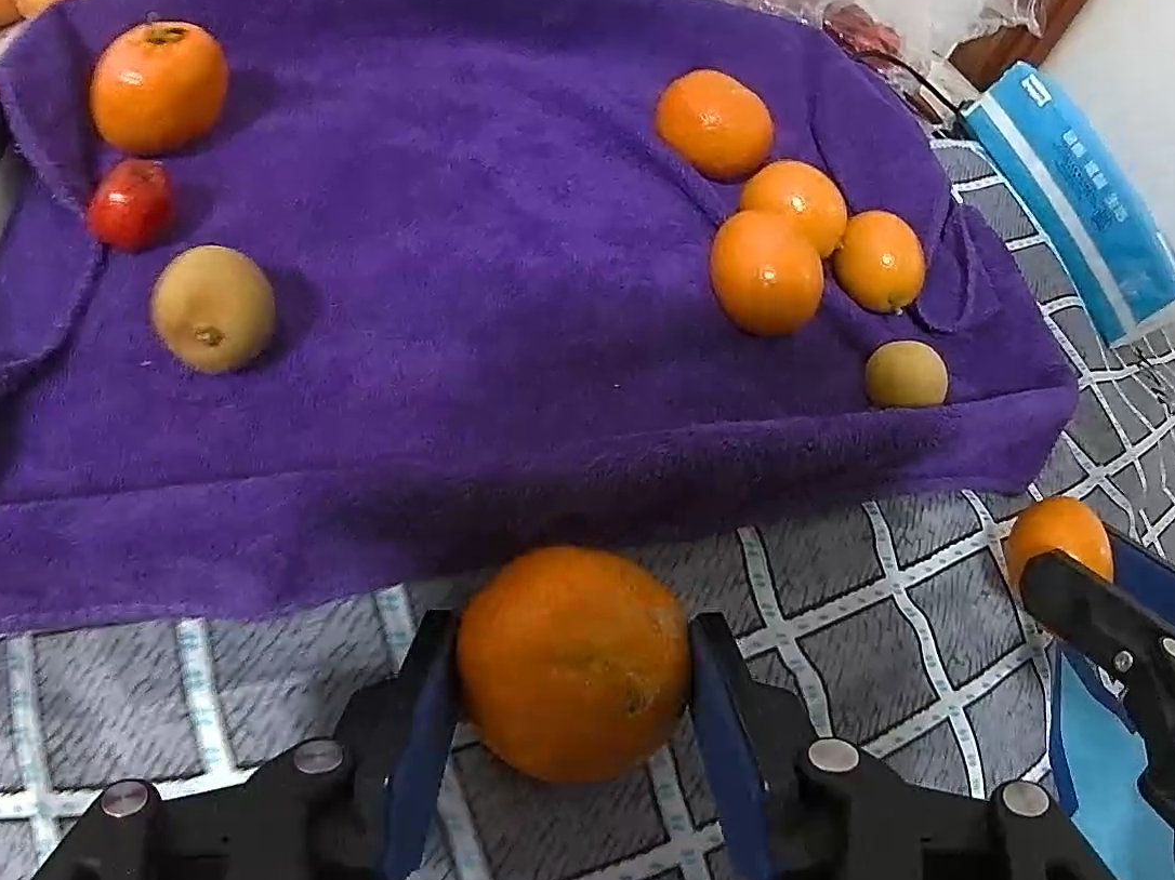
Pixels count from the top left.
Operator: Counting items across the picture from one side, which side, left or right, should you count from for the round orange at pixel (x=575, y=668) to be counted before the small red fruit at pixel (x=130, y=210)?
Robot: right
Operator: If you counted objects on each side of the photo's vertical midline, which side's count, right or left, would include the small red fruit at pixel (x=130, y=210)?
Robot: left
